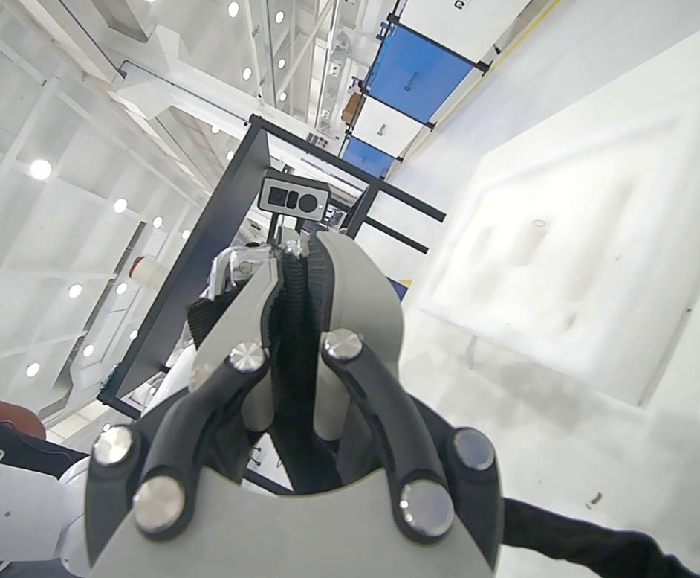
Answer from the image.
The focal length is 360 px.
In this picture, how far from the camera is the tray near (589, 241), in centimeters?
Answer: 27.4 centimeters
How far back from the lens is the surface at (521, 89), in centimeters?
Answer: 236.7 centimeters
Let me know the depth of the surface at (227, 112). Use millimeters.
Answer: 3550 millimeters
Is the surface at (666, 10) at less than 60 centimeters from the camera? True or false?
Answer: false
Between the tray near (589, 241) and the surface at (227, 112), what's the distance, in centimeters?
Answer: 405.0 centimeters
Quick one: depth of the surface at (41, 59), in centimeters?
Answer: 252.5 centimeters
